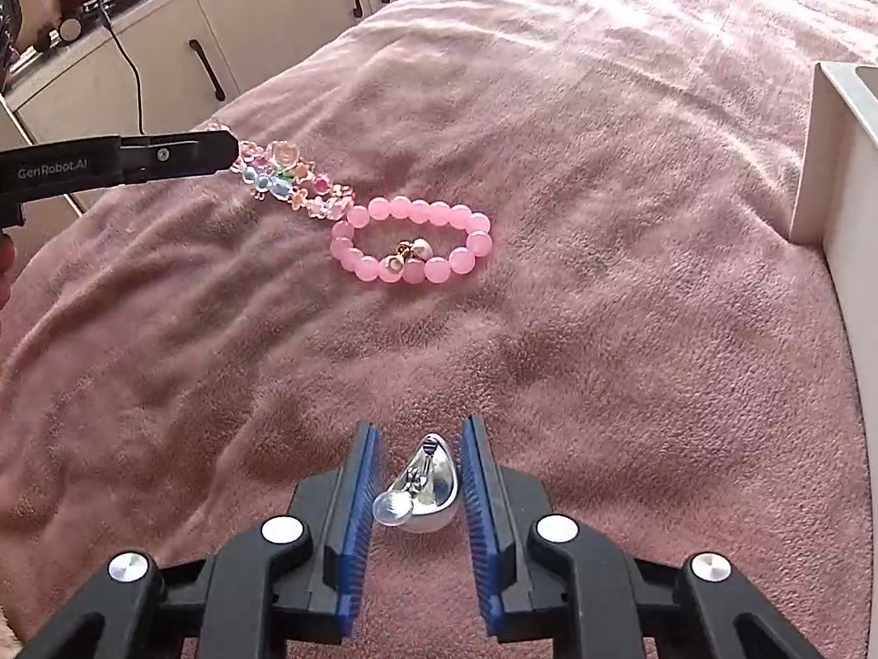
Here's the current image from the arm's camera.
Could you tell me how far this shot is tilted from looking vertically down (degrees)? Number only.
34
